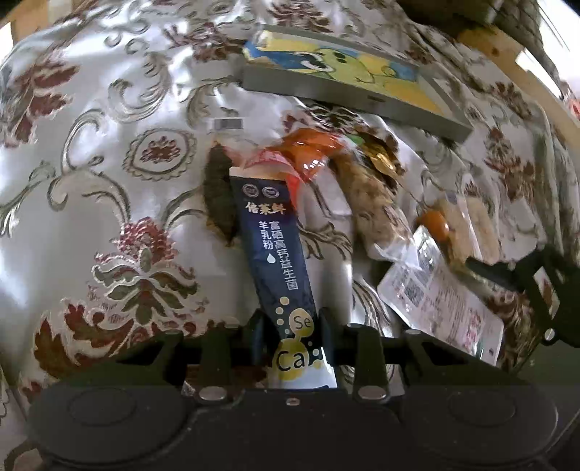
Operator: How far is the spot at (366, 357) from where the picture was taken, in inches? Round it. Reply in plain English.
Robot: Relative to the camera, the spot at (366, 357) sits at a depth of 3 inches.
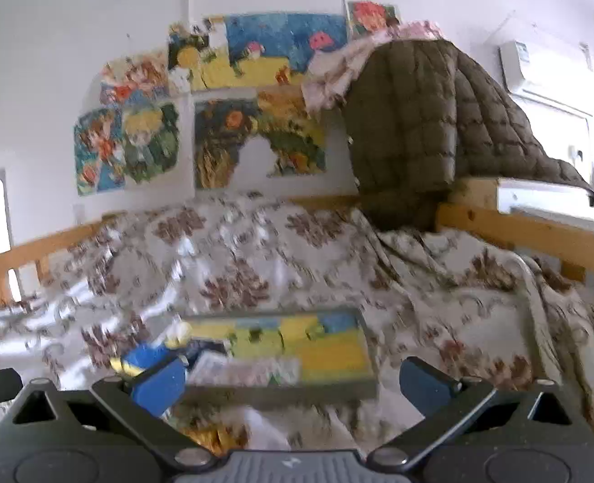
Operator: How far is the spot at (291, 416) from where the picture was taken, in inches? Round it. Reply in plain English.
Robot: Relative to the camera, the spot at (291, 416) sits at a depth of 14 inches.
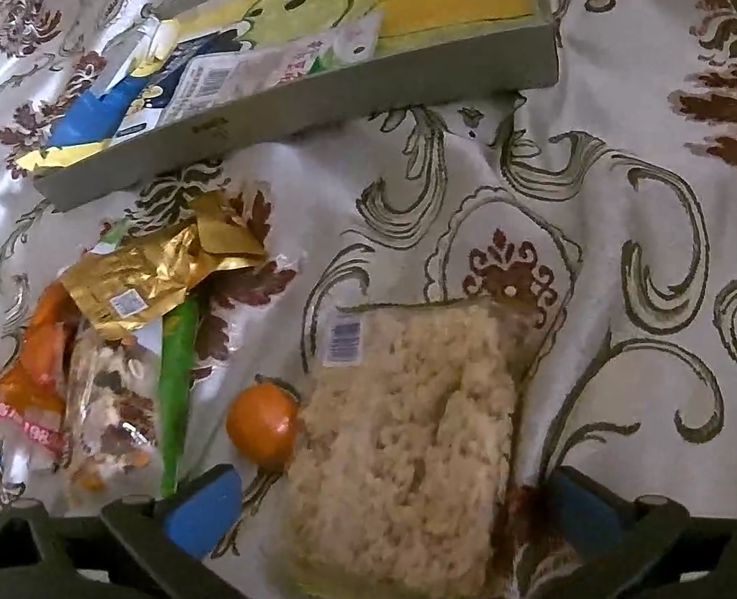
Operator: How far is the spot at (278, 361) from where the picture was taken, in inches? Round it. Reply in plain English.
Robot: Relative to the camera, the spot at (278, 361) sits at a depth of 9 inches.
